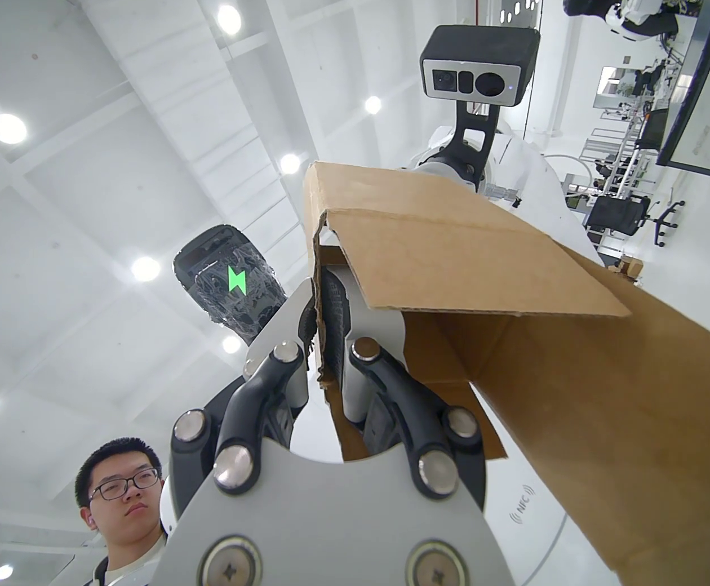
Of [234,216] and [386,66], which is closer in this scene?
[234,216]

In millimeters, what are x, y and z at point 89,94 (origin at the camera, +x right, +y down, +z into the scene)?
(-2320, -1733, 2020)

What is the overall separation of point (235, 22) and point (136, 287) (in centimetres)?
310.1

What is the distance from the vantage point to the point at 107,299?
97.64 inches

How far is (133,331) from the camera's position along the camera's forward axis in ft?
8.939

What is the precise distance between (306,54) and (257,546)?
4.415 metres

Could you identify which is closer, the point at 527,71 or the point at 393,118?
the point at 527,71

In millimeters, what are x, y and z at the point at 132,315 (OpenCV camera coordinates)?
(-2338, 244, 2674)

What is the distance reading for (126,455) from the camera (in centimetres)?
60.2

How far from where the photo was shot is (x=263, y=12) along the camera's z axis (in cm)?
276.0

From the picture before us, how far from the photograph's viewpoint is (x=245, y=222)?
322.3 centimetres

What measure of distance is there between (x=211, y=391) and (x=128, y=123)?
3200mm

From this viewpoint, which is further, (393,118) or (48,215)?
(393,118)

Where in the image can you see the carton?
[471,250]

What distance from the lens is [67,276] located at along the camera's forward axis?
87.63 inches

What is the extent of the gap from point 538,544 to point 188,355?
12.220ft

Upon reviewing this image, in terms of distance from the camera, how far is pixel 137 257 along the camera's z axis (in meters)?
2.578

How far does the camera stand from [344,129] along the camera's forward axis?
12.531 feet
